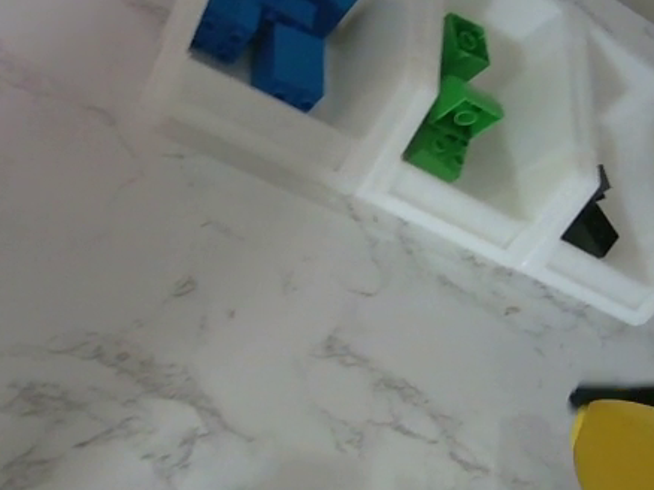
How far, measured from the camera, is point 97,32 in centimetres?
29.9

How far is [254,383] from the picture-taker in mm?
282

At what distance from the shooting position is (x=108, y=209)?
0.271 meters

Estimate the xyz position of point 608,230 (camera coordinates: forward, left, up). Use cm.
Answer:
(44.2, -20.4, 1.0)

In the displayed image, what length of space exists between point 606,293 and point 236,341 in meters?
0.255

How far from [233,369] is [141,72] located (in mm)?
164

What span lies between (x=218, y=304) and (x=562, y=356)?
0.250 m

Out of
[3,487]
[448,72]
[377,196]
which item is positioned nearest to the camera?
[3,487]

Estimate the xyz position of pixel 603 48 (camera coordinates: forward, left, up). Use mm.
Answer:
(426, -194, 138)

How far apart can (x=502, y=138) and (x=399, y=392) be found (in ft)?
0.632

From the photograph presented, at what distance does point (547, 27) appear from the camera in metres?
0.409

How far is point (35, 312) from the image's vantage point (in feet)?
0.782

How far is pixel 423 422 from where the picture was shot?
32.8 centimetres

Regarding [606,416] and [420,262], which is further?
[420,262]

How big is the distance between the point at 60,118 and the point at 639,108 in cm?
42.0

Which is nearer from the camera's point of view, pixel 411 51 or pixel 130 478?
pixel 130 478

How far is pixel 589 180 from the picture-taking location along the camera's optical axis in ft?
1.144

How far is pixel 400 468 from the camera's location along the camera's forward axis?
0.311 meters

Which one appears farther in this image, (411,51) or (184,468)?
(411,51)

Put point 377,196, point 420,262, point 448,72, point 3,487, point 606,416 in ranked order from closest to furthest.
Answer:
1. point 606,416
2. point 3,487
3. point 377,196
4. point 420,262
5. point 448,72

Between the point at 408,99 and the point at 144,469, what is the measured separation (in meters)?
0.214

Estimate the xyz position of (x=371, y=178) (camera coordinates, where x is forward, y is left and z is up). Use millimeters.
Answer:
(315, -23, 35)

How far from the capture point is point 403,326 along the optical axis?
0.344m
